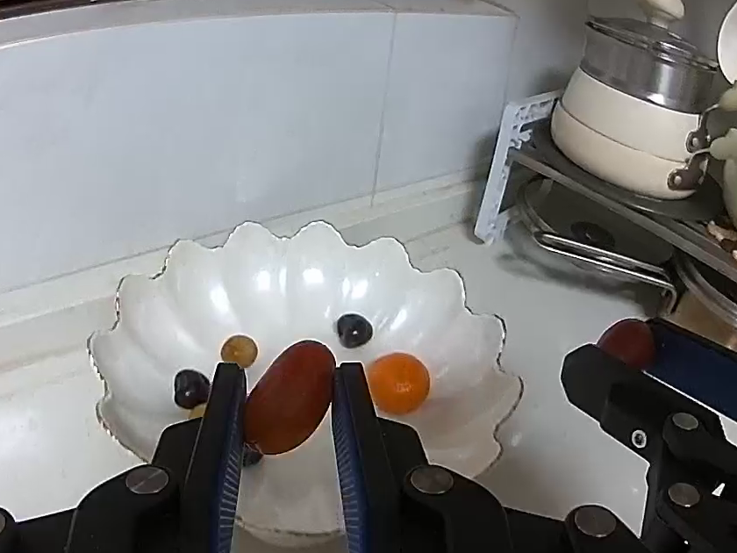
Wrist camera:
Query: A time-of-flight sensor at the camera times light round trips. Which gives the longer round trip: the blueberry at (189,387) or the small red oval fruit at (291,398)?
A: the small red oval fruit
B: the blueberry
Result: B
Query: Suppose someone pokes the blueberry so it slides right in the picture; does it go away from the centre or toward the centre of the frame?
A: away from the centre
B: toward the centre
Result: B
